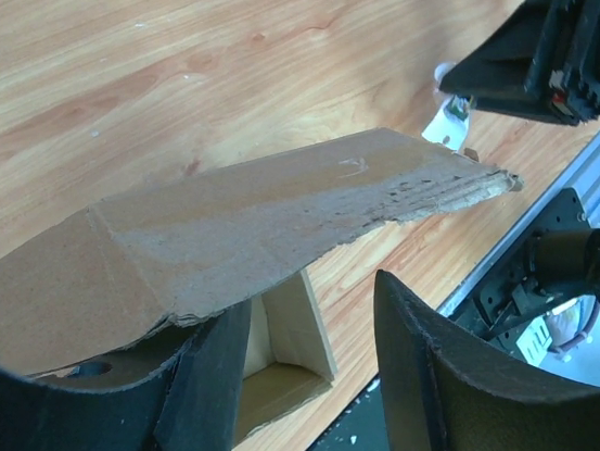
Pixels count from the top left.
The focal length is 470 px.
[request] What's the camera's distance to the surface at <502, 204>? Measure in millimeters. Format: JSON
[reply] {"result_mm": 457}
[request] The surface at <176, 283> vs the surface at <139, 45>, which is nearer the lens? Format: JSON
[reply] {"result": "surface at <176, 283>"}
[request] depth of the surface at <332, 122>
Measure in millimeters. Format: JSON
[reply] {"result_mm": 359}
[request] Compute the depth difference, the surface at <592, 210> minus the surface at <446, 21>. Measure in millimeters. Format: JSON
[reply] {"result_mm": 107}
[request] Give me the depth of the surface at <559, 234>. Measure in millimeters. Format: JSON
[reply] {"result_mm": 437}
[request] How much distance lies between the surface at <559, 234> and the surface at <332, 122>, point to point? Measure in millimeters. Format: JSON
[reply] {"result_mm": 251}
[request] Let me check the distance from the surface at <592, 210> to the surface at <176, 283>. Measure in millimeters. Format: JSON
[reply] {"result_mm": 577}
